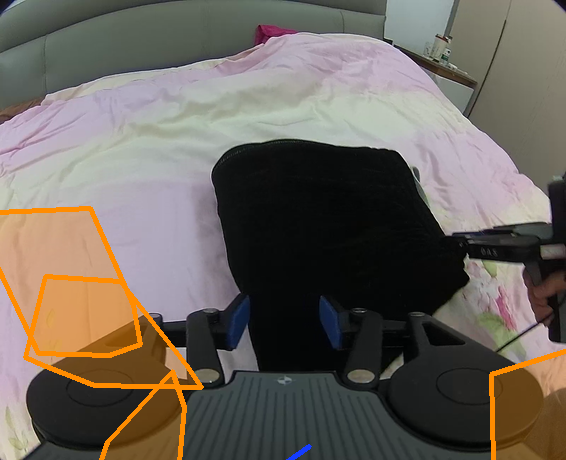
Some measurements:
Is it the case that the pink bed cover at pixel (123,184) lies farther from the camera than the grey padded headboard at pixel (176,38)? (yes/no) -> no
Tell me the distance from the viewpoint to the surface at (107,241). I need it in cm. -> 25.5
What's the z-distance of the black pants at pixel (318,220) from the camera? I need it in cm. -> 26.7
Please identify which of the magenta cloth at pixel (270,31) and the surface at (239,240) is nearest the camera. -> surface at (239,240)
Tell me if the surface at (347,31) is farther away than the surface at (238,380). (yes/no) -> yes
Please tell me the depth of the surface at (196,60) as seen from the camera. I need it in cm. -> 75.7
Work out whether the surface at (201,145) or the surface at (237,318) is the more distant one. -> surface at (201,145)
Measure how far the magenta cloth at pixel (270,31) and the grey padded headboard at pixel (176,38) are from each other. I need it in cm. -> 34.7
